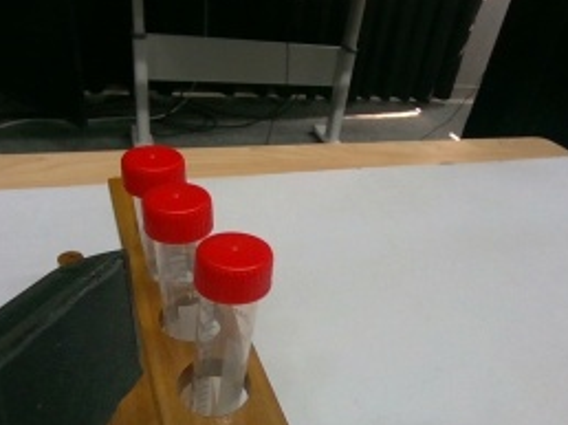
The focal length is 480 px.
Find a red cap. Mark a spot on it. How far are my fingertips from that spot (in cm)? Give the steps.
Where the fingertips would meet: at (366, 283), depth ~ 11.4 cm
Red cap: at (234, 267), depth ~ 12.1 cm
Ahead = object depth - fingertip depth = 12.1 - 11.4 = 0.7 cm
Right of the fingertips ~ -3.3 cm
Down from the fingertips ~ -0.3 cm
Total distance = sqrt(ahead**2 + right**2 + down**2) = sqrt(0.7**2 + (-3.3)**2 + (-0.3)**2) = 3.4 cm
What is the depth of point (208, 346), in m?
0.137
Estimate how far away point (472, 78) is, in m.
2.751
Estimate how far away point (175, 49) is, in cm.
160.0
